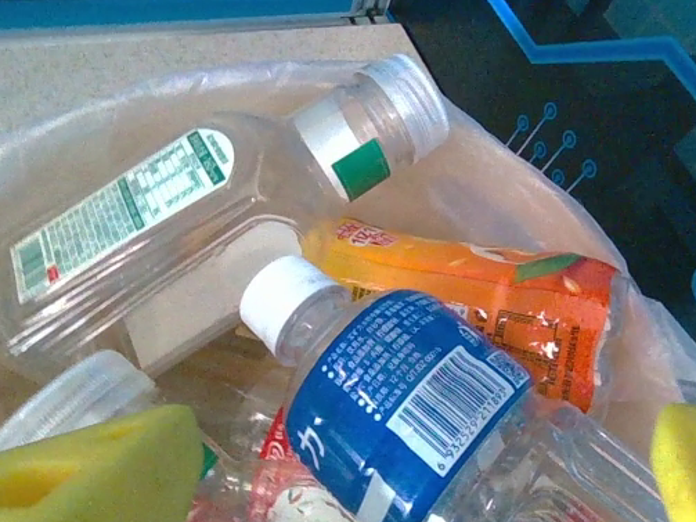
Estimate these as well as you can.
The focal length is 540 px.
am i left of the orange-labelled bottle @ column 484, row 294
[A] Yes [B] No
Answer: [A] Yes
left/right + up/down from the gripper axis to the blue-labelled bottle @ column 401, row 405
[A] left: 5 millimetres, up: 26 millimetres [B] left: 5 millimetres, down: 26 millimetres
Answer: [B] left: 5 millimetres, down: 26 millimetres
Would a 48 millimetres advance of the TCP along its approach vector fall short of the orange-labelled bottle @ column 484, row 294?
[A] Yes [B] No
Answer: [A] Yes
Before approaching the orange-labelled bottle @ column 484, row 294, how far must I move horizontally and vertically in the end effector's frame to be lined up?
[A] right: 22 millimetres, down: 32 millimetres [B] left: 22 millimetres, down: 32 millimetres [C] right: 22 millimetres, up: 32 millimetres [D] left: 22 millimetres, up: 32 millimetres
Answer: [A] right: 22 millimetres, down: 32 millimetres
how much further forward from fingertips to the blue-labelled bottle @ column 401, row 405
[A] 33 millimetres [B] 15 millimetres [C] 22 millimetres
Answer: [A] 33 millimetres
